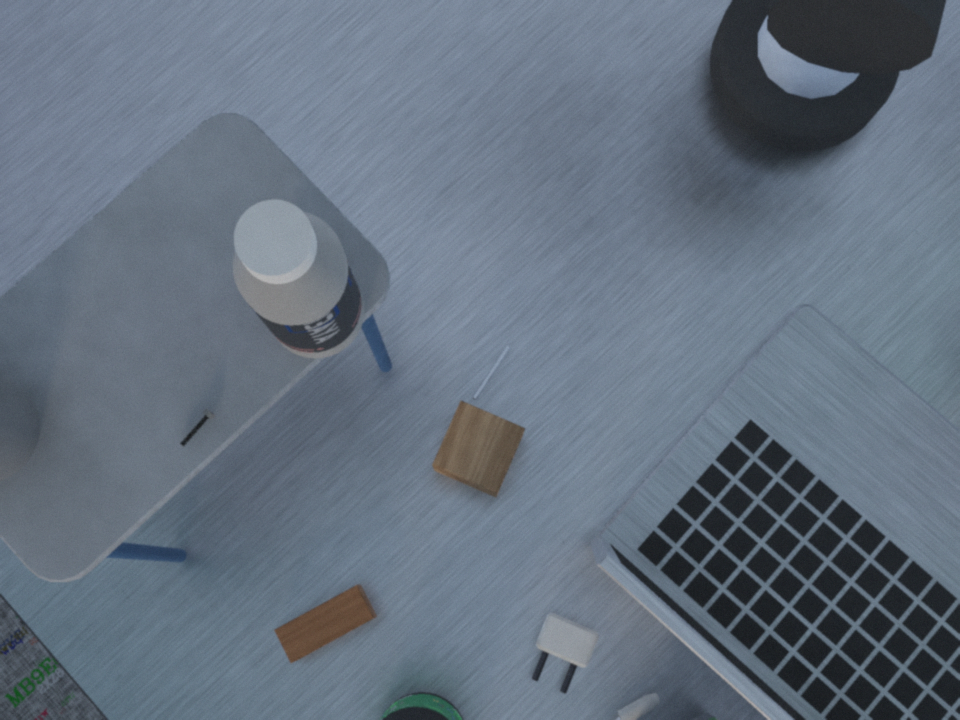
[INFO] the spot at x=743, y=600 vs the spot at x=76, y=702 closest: the spot at x=743, y=600
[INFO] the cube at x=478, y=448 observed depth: 75.1 centimeters
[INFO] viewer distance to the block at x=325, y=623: 74.8 centimeters
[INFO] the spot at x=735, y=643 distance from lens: 76.1 centimeters
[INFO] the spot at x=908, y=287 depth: 81.4 centimeters
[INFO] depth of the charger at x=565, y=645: 75.8 centimeters
